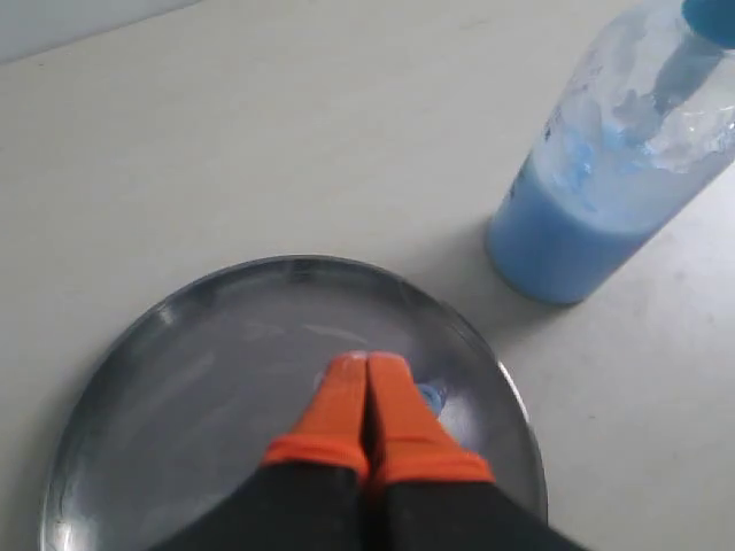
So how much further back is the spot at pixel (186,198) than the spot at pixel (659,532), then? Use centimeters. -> 7.8
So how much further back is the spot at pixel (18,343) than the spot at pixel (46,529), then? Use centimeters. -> 5.5
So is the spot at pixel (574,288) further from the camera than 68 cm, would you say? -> no
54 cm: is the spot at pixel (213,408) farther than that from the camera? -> no
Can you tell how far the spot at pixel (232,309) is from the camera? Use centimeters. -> 34.6
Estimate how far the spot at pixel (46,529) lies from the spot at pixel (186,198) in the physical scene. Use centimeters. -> 21.0
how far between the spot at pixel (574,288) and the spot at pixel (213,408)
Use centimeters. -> 22.8
